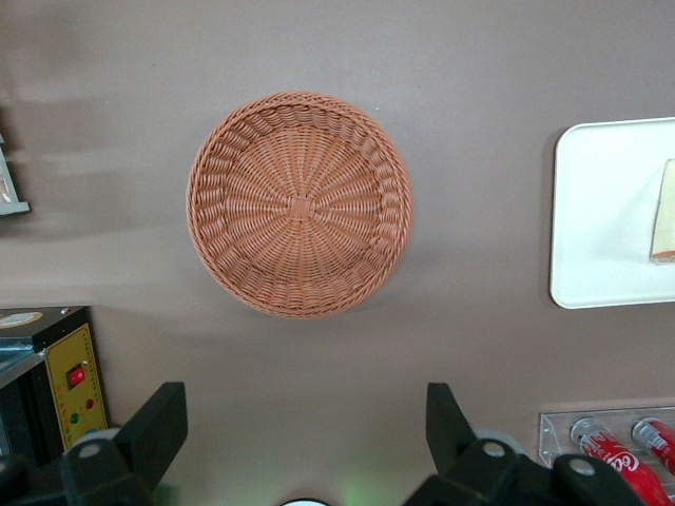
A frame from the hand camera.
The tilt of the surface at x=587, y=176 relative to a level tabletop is 0°.
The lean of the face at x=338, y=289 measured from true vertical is 41°.
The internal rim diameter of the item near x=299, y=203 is 272 mm.
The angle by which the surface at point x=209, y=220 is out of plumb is 35°.
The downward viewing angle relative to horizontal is 78°.
